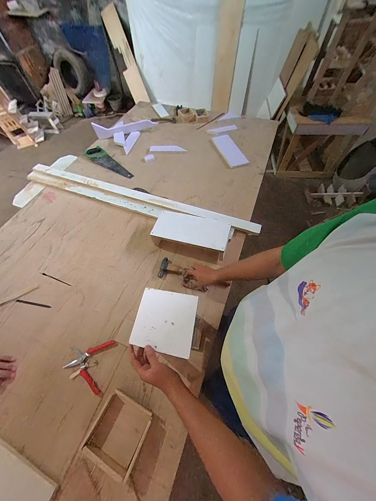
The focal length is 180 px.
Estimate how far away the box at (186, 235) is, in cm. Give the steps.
Opposite edges: (152, 227), (227, 245)
Physical size across the line of sight ≈ 35.0 cm
Size in pixels = sqrt((227 - 152)^2 + (245 - 227)^2) = 77 px
Depth = focal length * physical size / size in pixels = 180 * 35.0 / 77 = 81.8 cm
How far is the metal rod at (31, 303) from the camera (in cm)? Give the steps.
Opposite edges: (15, 300), (51, 307)
Physical size across the line of sight ≈ 14.7 cm
Size in pixels = sqrt((51 - 15)^2 + (307 - 300)^2) = 37 px
Depth = focal length * physical size / size in pixels = 180 * 14.7 / 37 = 71.5 cm
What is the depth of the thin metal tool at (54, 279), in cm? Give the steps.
Opposite edges: (40, 272), (71, 285)
Physical size across the line of sight ≈ 15.2 cm
Size in pixels = sqrt((71 - 40)^2 + (285 - 272)^2) = 34 px
Depth = focal length * physical size / size in pixels = 180 * 15.2 / 34 = 80.5 cm
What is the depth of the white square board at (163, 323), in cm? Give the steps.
Opposite edges: (172, 291), (158, 352)
Physical size across the line of sight ≈ 16.7 cm
Size in pixels = sqrt((172 - 158)^2 + (352 - 291)^2) = 63 px
Depth = focal length * physical size / size in pixels = 180 * 16.7 / 63 = 47.7 cm
